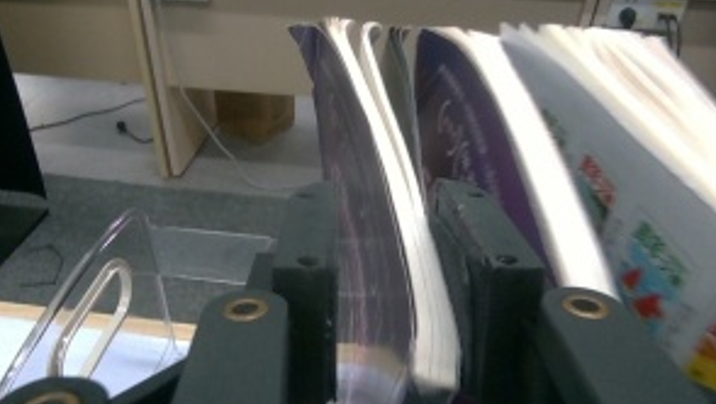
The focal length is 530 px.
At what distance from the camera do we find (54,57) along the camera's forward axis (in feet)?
5.050

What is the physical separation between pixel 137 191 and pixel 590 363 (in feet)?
5.816

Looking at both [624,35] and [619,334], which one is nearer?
[619,334]

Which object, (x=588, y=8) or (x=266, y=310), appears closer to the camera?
(x=266, y=310)

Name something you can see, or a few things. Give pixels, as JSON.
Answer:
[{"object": "purple magazine", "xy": [371, 198]}]

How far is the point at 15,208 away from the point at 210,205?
0.553 m

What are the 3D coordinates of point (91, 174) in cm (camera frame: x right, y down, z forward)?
(-89.4, -9.4, 173.2)

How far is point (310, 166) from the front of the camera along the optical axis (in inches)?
73.09

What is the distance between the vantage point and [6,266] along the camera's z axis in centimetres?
135.2

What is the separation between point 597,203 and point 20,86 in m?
2.633

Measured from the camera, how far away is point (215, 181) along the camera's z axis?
174.2 centimetres

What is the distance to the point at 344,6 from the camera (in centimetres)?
137.8

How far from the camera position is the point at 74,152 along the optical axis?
6.034 ft

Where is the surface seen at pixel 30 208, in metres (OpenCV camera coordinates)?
(-0.963, 0.018, 1.512)

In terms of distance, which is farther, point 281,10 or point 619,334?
point 281,10

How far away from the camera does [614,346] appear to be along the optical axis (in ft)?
0.204

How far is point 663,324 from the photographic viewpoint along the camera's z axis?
5.29 inches

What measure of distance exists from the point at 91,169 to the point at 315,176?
0.762 metres
